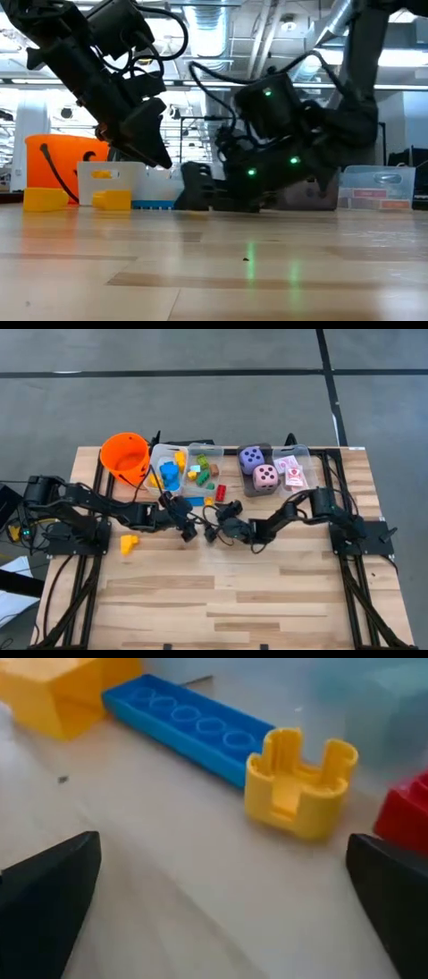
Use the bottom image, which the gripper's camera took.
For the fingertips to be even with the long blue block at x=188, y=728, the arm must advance 5.1 cm.
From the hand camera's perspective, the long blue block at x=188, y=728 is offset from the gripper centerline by 2.7 cm up.
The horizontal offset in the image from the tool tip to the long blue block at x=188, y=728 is 1.3 cm to the left.
